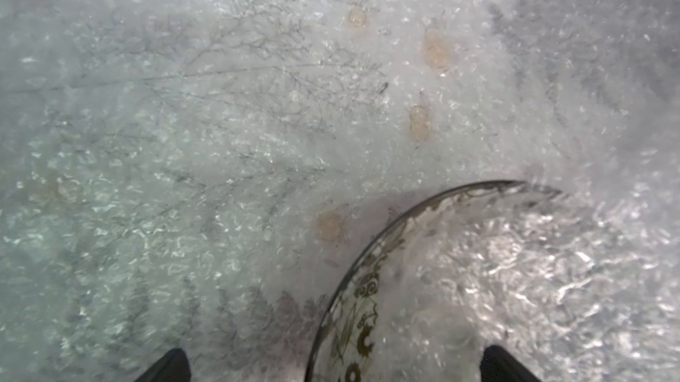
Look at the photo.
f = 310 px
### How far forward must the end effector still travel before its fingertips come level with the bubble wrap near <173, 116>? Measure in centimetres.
6.5 centimetres.

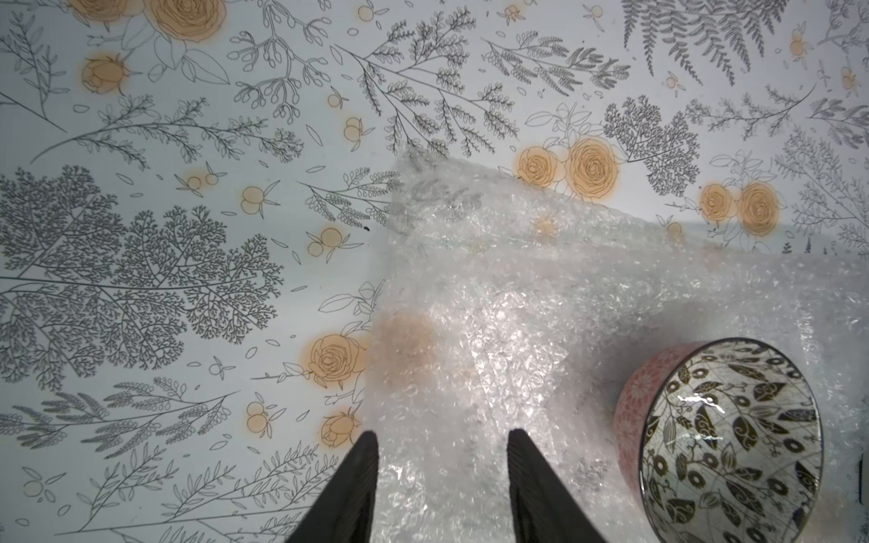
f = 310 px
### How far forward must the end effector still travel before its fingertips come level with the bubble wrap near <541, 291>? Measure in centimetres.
11.4 centimetres.

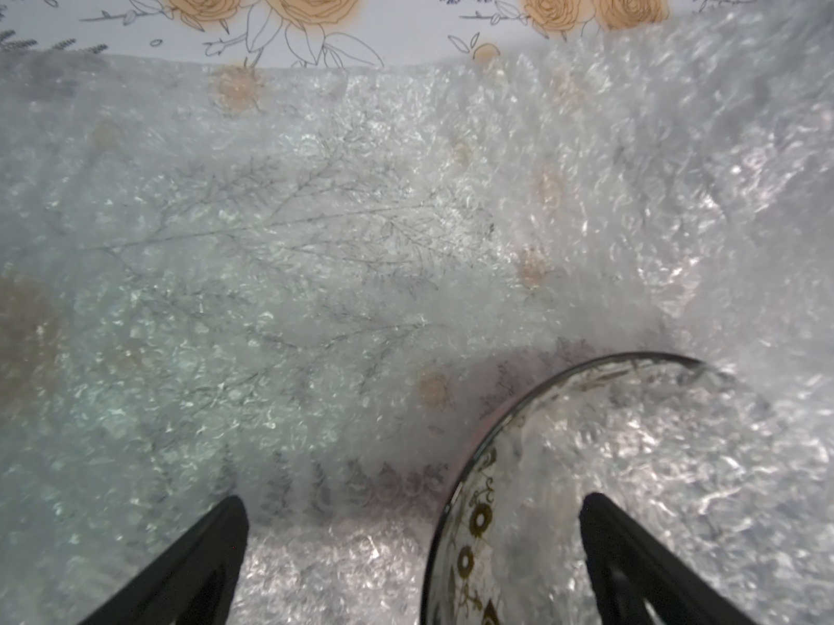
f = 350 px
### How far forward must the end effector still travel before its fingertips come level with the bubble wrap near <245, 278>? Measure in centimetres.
6.0 centimetres.

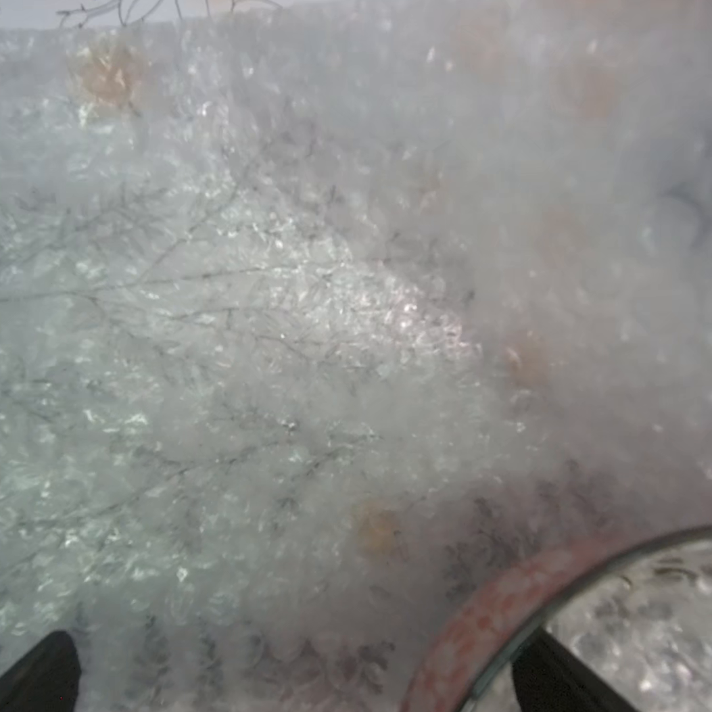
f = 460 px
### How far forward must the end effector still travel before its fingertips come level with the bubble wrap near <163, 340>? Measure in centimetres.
4.9 centimetres.

